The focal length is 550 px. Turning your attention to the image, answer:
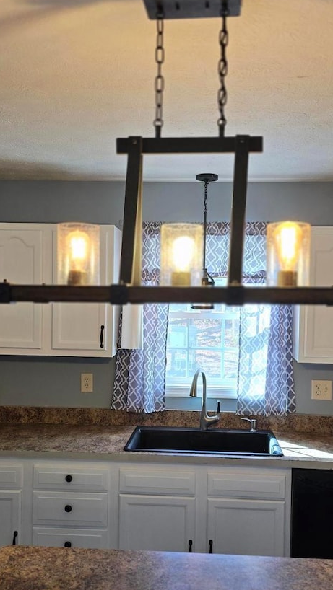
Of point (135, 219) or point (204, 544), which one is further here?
point (204, 544)

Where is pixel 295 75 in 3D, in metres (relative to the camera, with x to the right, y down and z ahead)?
(0.43, -0.73, 1.87)

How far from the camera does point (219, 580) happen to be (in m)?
1.56

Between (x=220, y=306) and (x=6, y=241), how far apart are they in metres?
1.38

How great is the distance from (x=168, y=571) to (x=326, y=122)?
1.84 metres

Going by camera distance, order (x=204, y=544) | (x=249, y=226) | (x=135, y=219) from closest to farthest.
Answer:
(x=135, y=219) < (x=204, y=544) < (x=249, y=226)

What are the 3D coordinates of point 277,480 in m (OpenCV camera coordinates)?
(0.58, 0.96, 2.82)

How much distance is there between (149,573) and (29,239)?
2.13 metres

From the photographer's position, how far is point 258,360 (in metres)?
3.42

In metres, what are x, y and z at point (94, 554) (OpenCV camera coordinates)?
(-0.23, 0.82, 1.71)

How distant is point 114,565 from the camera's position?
64.4 inches

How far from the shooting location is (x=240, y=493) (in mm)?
2840

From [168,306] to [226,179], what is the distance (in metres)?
0.87

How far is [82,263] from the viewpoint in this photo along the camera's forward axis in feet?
4.05

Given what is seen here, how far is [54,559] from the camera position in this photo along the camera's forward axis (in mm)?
1670

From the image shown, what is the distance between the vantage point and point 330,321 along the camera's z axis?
3109mm

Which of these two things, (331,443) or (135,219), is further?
(331,443)

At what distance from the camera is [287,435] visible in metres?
3.27

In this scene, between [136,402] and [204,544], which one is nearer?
[204,544]

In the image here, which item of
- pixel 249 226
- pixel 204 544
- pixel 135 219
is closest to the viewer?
pixel 135 219

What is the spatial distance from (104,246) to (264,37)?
5.74ft

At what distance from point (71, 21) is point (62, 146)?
1.28m

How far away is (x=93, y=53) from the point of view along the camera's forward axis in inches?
68.1
